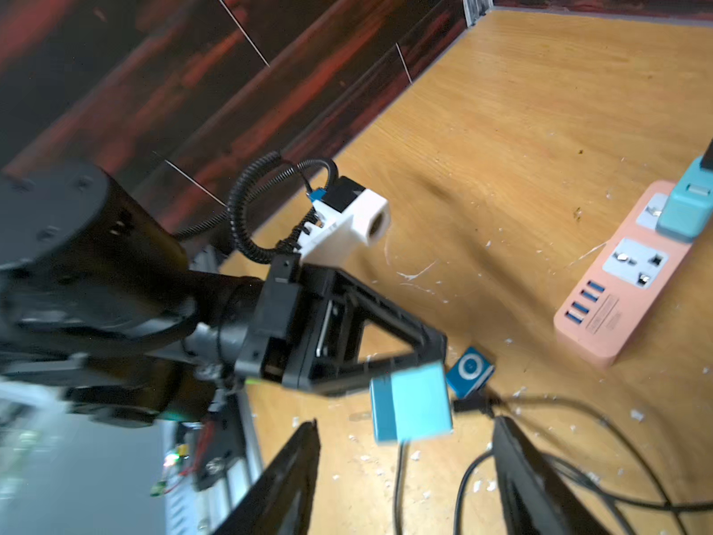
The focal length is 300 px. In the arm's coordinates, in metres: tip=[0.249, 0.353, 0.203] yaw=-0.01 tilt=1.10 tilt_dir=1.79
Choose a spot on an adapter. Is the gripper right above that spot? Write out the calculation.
Adapter: pixel (412, 401)
Where the gripper would land: (494, 463)
Error right in the picture: about -0.017 m
Error up in the picture: about 0.020 m
Picture right, in the arm's axes = (cos(yaw), sin(yaw)) = (cos(-0.01), sin(-0.01)) = (1.000, -0.010)
Picture up, in the arm's axes = (-sin(yaw), cos(yaw)) = (0.010, 1.000)
Move = error right * picture right + error up * picture up = -0.017 * (1.000, -0.010) + 0.020 * (0.010, 1.000) = (-0.017, 0.020) m
New position = tip + move = (0.249, 0.353) + (-0.017, 0.020) = (0.232, 0.373) m
Length of the move = sqrt((-0.017)^2 + 0.020^2) = 0.026 m
Lined up (within 0.02 m)? 0.026 >= 0.02, so no
